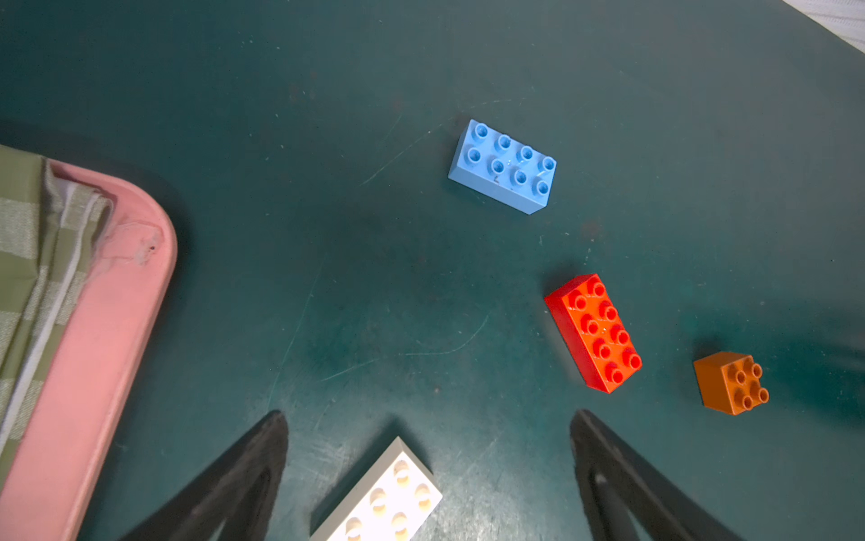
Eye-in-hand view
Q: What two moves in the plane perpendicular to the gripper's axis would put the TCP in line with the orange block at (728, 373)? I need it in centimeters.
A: 20.7 centimeters right / 6.9 centimeters down.
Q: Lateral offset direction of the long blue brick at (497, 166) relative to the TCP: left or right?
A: Right.
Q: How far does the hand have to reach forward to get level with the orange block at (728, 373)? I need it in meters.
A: 0.092 meters.
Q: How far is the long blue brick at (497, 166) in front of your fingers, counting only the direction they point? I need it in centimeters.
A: 13.0 centimeters.
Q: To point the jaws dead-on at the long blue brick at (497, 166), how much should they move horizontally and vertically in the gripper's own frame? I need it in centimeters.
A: 4.2 centimeters right / 5.4 centimeters up.
